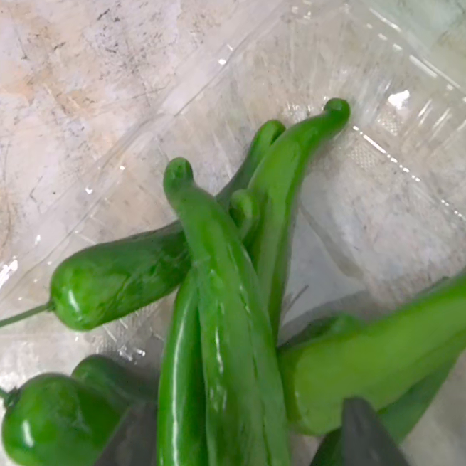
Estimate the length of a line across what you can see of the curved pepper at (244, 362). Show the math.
Physical size ≈ 1.8 cm
Endpoints: (202, 368), (276, 358)
Size in the image = √((276 - 202)² + (368 - 358)²) = 75 px
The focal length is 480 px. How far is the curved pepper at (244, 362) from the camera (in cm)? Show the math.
Depth = focal length · physical size / size in the image = 480 · 1.8 / 75 = 11.5 cm
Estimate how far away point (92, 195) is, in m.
0.197
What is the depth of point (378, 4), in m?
0.213
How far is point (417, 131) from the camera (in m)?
0.196
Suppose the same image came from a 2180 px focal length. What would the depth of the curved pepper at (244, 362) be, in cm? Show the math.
Depth = focal length · physical size / size in the image = 2180 · 1.8 / 75 = 52.3 cm
